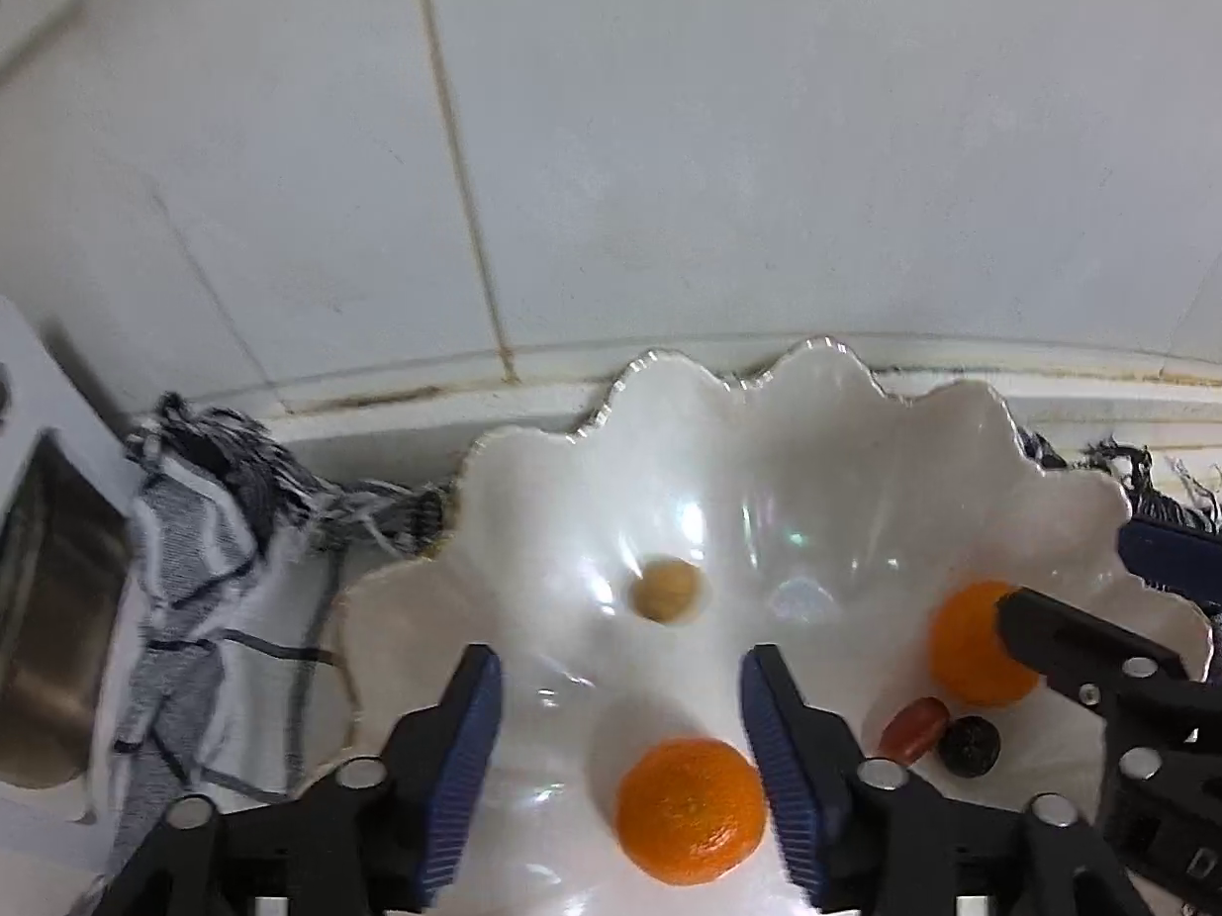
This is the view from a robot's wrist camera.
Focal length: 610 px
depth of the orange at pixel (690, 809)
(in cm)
14.8 cm or so.
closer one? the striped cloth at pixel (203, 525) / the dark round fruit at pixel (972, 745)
The dark round fruit is the nearer one.
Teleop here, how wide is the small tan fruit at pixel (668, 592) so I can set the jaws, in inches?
Something like 0.9 in.
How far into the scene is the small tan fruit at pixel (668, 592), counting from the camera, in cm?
Roughly 21.0 cm from the viewpoint.
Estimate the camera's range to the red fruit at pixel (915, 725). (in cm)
17.4 cm or so.
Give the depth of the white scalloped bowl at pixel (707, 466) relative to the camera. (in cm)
I'd estimate 21.0 cm.
